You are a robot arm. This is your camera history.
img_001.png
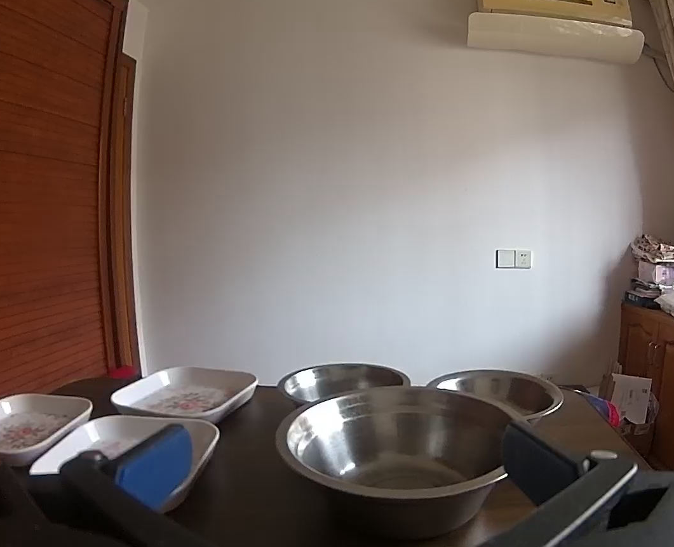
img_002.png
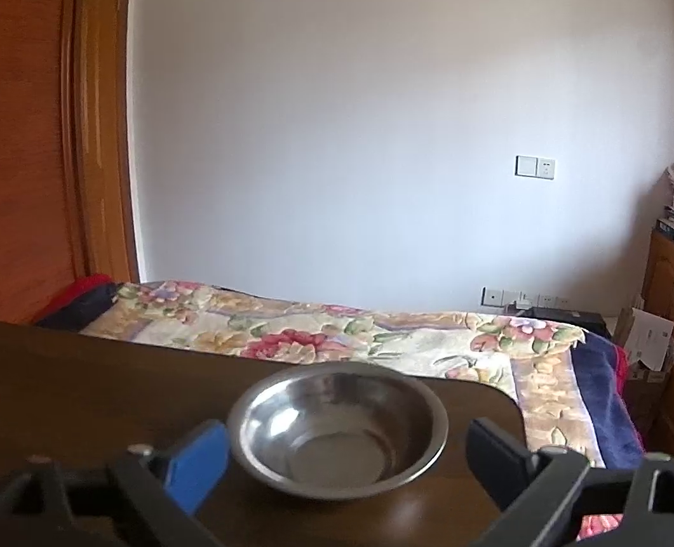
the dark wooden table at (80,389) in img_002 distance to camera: 0.35 metres
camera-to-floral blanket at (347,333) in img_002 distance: 1.23 metres
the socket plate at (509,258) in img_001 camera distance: 2.02 metres
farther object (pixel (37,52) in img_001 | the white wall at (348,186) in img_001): the white wall at (348,186) in img_001
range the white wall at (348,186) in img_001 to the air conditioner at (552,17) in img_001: 1.25 metres
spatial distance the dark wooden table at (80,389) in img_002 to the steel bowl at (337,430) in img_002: 0.23 metres
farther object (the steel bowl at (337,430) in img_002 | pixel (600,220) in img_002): pixel (600,220) in img_002
